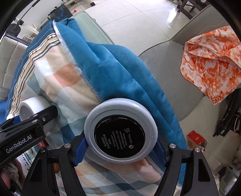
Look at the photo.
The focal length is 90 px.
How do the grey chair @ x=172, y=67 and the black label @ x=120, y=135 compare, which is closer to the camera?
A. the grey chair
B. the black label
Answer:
B. the black label
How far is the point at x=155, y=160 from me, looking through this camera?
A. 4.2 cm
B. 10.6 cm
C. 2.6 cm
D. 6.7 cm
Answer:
B. 10.6 cm
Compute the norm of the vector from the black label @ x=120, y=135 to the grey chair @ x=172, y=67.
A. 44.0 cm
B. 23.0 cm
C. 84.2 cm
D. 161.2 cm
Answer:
A. 44.0 cm
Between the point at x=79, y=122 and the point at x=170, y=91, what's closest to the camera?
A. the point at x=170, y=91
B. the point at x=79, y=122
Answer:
B. the point at x=79, y=122
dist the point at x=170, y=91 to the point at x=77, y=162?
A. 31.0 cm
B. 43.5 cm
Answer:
B. 43.5 cm
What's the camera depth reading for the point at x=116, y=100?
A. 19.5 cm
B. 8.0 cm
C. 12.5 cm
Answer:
B. 8.0 cm
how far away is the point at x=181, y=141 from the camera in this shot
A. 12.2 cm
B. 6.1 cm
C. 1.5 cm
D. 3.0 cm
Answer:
A. 12.2 cm
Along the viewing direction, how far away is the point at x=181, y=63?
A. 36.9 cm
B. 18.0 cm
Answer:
A. 36.9 cm
